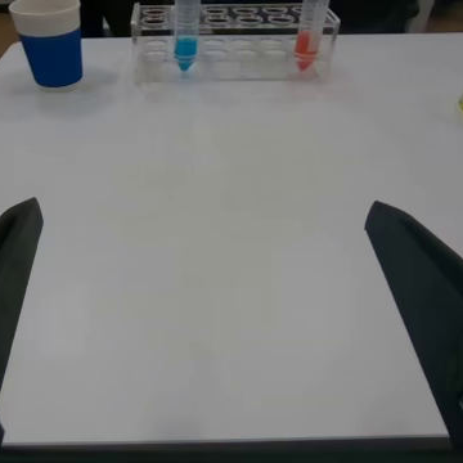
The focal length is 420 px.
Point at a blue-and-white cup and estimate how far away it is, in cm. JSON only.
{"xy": [45, 18], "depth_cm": 43.1}
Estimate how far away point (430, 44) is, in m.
0.60
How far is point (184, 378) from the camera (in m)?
0.24
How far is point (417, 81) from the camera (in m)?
0.51
